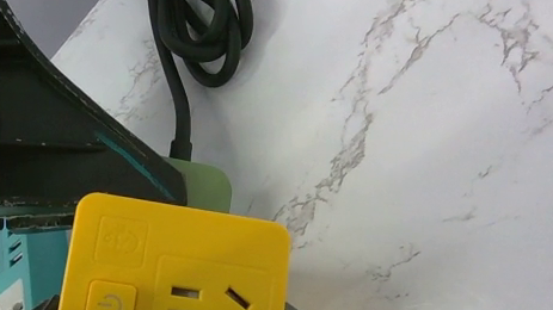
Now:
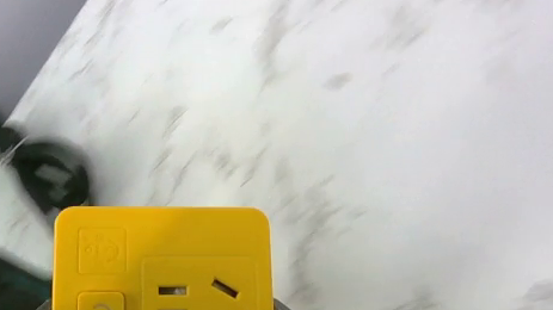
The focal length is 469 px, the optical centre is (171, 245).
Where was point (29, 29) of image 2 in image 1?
out of view
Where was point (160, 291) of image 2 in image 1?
moved
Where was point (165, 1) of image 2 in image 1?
out of view
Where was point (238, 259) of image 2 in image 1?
moved
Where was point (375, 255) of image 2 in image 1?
out of view
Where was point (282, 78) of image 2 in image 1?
out of view
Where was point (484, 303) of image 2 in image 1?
out of view
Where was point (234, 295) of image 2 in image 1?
moved
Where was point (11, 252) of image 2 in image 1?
[130, 109]
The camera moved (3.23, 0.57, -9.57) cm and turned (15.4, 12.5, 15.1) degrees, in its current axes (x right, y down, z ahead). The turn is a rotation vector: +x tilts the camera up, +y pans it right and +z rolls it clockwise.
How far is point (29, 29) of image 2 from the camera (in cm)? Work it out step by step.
Same point in image 1: out of view, so can't triangulate
Depth ≈ 47.7 cm
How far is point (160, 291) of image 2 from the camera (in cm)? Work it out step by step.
Same point in image 1: it moved, so can't triangulate
Depth ≈ 12.3 cm
